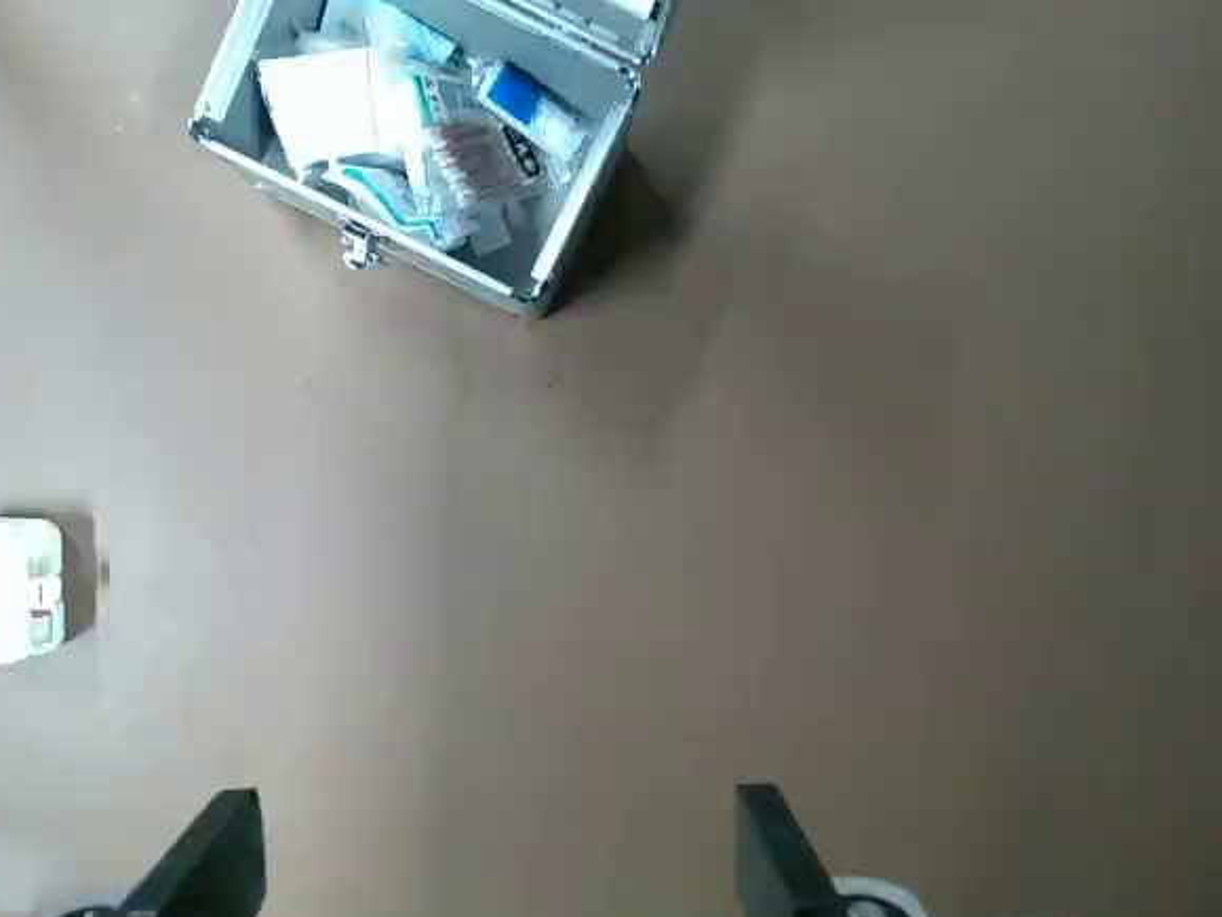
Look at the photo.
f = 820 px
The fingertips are 505 millimetres off the work surface.
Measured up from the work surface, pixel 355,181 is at 106 millimetres.
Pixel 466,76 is 34 millimetres above the work surface.
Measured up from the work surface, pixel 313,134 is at 84 millimetres.
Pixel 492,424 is 0 millimetres above the work surface.
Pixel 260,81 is 95 millimetres above the work surface.
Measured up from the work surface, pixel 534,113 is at 41 millimetres.
